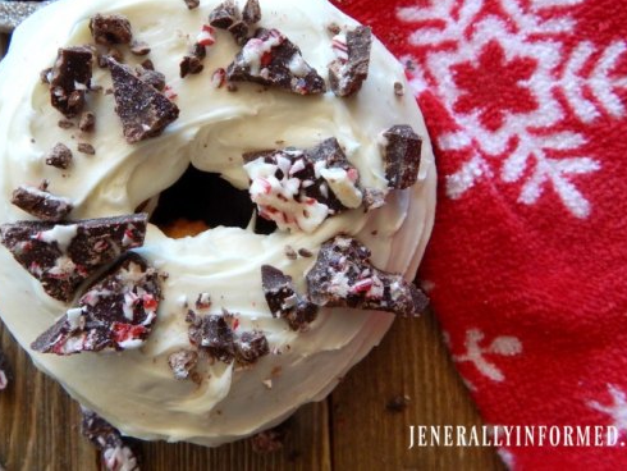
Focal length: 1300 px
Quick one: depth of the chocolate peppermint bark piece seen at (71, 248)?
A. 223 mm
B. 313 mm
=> A
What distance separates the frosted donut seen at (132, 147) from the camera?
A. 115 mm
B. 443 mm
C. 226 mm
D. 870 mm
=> C
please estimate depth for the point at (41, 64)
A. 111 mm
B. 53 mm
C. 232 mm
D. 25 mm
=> C
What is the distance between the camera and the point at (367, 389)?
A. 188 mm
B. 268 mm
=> B
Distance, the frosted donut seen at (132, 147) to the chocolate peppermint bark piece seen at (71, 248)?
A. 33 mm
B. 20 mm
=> B
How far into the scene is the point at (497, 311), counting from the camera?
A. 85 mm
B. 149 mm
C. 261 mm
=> C
